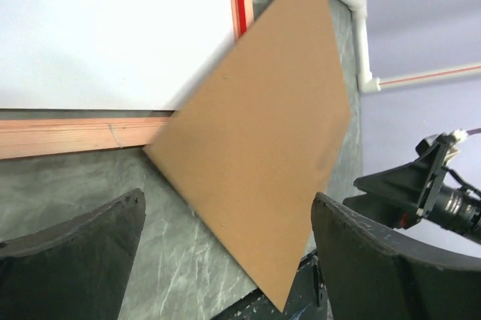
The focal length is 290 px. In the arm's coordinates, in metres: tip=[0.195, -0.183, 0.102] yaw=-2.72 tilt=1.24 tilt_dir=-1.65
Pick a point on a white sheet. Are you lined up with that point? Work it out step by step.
White sheet: pixel (103, 55)
Going straight down, the gripper lands at: (123, 192)
Offset right in the image ≈ -0.022 m
Offset up in the image ≈ 0.092 m
Image right, in the arm's axes = (cos(yaw), sin(yaw)) = (cos(-2.72), sin(-2.72)) = (-0.912, -0.409)
Image up, in the arm's axes = (-sin(yaw), cos(yaw)) = (0.409, -0.912)
Move = offset right · image right + offset up · image up = -0.022 · (-0.912, -0.409) + 0.092 · (0.409, -0.912) = (0.058, -0.075) m
New position = tip + move = (0.195, -0.183) + (0.058, -0.075) = (0.253, -0.258) m
Length of the move = √(0.058² + (-0.075)²) = 0.095 m
Lined up (within 0.02 m)? 0.095 ≥ 0.02, so no
